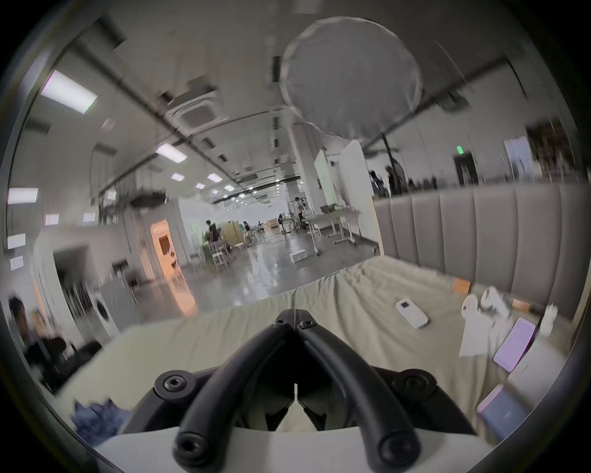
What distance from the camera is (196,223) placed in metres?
6.249

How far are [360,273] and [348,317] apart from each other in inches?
10.11

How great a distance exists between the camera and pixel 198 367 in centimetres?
46.0

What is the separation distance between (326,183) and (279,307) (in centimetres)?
342.5

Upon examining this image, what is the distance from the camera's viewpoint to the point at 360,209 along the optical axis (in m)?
3.093

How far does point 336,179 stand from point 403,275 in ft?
11.441

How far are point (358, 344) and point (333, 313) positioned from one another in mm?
170

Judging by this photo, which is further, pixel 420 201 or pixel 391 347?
pixel 420 201

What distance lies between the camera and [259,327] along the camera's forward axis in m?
0.622

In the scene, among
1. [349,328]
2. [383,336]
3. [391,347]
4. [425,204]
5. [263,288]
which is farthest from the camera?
[263,288]

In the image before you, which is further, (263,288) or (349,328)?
(263,288)

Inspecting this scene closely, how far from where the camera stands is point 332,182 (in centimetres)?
349.7

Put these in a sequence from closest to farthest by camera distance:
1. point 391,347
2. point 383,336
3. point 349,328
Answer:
point 391,347 < point 383,336 < point 349,328

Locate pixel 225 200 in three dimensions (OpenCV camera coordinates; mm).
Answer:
(-2720, -1392, 6347)

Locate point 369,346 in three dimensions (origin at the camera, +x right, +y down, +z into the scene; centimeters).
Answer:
(18.4, 27.6, 35.8)

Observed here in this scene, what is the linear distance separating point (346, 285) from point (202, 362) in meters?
0.654

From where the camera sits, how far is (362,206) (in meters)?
2.926

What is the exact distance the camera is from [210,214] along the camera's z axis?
21.029ft

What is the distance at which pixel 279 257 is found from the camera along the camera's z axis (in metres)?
3.284

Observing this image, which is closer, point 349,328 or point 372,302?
point 349,328

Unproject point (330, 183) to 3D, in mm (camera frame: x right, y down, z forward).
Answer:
(733, -1119, 3552)

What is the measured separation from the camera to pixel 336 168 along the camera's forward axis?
3417 mm

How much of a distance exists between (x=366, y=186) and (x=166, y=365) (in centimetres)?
293.1
